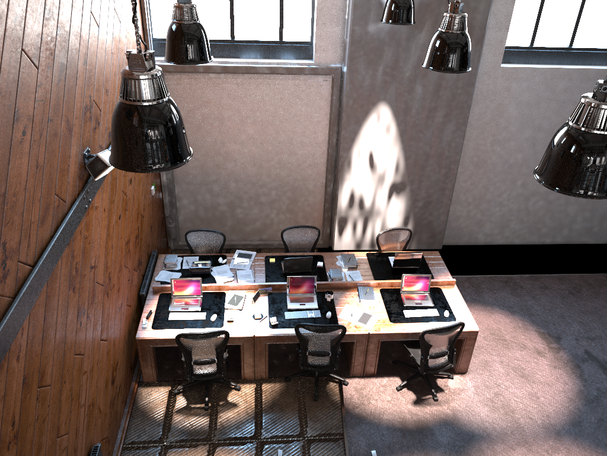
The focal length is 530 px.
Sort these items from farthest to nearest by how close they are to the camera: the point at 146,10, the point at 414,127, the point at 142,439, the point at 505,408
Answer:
1. the point at 414,127
2. the point at 146,10
3. the point at 505,408
4. the point at 142,439

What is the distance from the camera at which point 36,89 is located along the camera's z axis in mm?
3685

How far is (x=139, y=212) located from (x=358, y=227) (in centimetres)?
360

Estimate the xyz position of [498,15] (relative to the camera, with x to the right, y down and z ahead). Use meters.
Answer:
(2.77, -3.00, 7.45)

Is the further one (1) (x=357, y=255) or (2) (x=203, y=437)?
(1) (x=357, y=255)

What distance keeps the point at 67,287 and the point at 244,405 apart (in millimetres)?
2828

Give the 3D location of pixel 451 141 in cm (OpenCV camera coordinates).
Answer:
(227, -132, 804)

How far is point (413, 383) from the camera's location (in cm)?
661

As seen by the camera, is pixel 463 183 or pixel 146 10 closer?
pixel 146 10

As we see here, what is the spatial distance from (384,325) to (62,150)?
4.09m

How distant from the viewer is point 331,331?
233 inches

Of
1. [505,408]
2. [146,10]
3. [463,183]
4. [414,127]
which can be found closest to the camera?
[505,408]

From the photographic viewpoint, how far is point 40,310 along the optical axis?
371cm

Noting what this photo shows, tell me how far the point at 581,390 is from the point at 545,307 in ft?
5.38

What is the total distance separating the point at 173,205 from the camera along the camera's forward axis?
8.55 meters

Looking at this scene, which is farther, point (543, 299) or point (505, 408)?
point (543, 299)

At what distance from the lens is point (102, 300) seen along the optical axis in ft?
17.0

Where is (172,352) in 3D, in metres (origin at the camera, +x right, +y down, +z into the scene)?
(-1.72, 1.63, 6.91)

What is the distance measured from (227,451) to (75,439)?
1.81 meters

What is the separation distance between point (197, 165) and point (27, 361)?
202 inches

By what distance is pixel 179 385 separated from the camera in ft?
21.2

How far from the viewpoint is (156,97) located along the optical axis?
2.67 m

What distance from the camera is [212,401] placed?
6272 millimetres
